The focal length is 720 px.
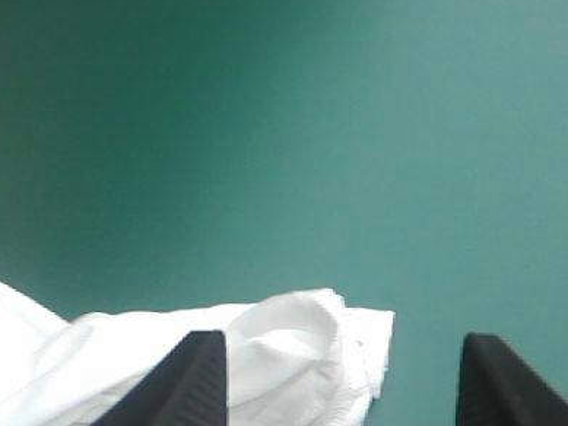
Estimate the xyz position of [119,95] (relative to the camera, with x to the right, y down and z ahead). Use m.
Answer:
(-0.105, -0.075, 0.468)

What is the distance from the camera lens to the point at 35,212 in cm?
42.8

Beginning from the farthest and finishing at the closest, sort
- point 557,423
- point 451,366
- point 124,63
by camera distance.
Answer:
point 124,63 → point 451,366 → point 557,423

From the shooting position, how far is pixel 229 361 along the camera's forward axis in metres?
0.384

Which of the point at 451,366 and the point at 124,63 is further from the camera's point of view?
the point at 124,63

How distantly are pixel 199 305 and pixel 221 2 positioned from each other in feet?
0.736

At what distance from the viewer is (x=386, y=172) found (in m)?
0.438

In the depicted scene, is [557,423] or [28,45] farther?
[28,45]

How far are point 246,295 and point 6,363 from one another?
0.125m

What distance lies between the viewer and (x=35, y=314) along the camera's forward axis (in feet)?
1.307

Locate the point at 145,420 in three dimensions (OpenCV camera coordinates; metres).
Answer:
(-0.017, 0.025, 0.090)

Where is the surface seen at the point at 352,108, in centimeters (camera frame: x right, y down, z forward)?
(4.4, -6.7, 46.1)

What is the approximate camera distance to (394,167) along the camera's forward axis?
0.440m

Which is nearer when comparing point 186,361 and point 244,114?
point 186,361

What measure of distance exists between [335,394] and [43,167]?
0.719 feet

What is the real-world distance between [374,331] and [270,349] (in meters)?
0.057

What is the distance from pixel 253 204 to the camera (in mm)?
429

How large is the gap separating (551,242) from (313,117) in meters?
0.165

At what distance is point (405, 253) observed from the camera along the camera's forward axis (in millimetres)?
413

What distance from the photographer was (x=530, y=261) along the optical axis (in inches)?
16.09

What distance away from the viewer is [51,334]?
0.392m

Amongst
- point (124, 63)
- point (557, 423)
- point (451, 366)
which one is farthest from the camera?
point (124, 63)

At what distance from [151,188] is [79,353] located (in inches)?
4.07
